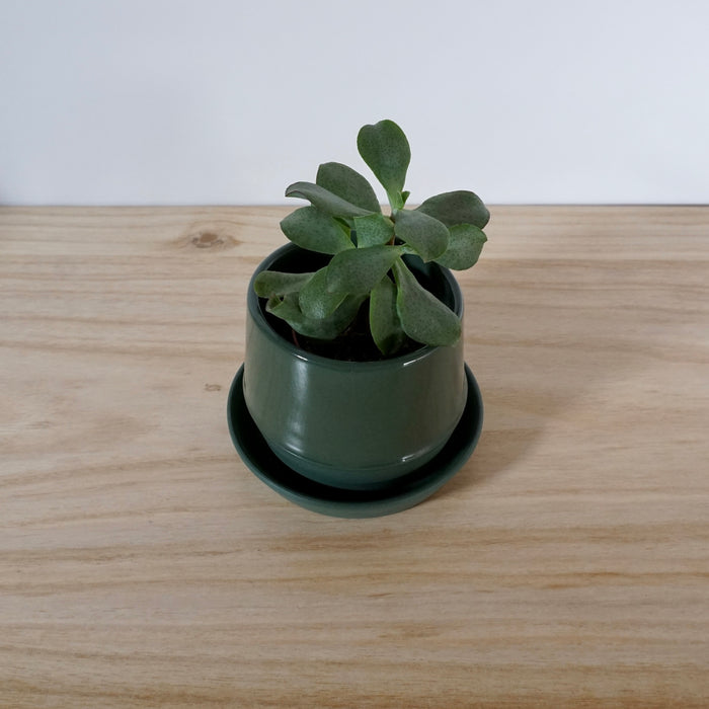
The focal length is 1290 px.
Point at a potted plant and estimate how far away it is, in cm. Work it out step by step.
Pixel: (362, 342)
Edge pixels: (337, 513), (389, 121)
Span in the image = sqrt((389 - 337)^2 + (513 - 121)^2) = 395 px
Physical span: about 20.3 cm
Distance = focal length * physical span / span in the image = 1290 * 20.3 / 395 = 66.3 cm
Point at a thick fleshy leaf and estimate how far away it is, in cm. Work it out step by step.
Pixel: (314, 324)
Edge pixels: (266, 309), (353, 318)
Span in the image = sqrt((353 - 266)^2 + (318 - 309)^2) = 87 px
Physical span: about 4.5 cm
Distance = focal length * physical span / span in the image = 1290 * 4.5 / 87 = 66.7 cm
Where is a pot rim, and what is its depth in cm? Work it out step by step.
Pixel: (331, 361)
Edge pixels: (248, 310), (461, 338)
Span in the image = sqrt((461 - 248)^2 + (338 - 310)^2) = 215 px
Physical span: about 10.9 cm
Distance = focal length * physical span / span in the image = 1290 * 10.9 / 215 = 65.4 cm
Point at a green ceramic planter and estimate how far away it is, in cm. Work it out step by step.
Pixel: (352, 396)
Edge pixels: (243, 372), (478, 430)
Span in the image = sqrt((478 - 243)^2 + (430 - 372)^2) = 242 px
Physical span: about 12.5 cm
Distance = focal length * physical span / span in the image = 1290 * 12.5 / 242 = 66.6 cm
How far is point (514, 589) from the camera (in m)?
0.692
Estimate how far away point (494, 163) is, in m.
0.942
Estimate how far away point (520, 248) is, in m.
0.907
